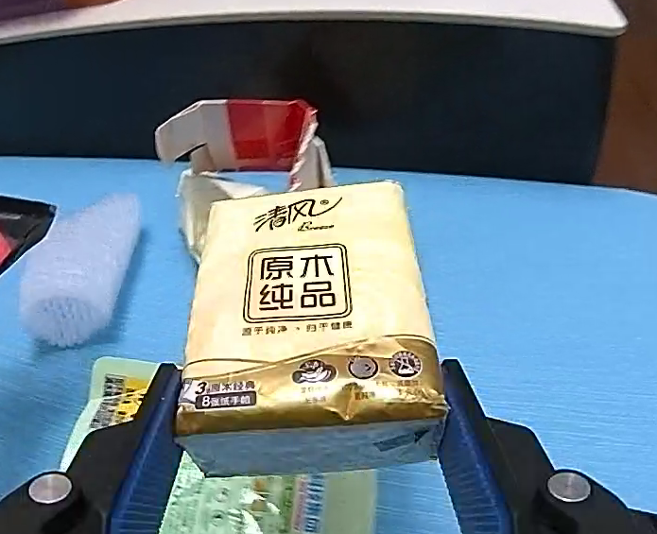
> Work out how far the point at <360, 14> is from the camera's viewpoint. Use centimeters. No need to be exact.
Maybe 28 centimeters.
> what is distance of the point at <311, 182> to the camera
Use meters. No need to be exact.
0.26 meters or so.
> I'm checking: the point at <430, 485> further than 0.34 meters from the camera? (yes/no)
No
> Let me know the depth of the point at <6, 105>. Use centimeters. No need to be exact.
It's roughly 38 centimeters from the lens.
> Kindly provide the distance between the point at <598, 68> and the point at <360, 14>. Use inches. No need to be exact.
Close to 5 inches.
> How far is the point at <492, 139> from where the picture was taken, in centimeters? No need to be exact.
The camera is 31 centimeters from the point at <492, 139>.
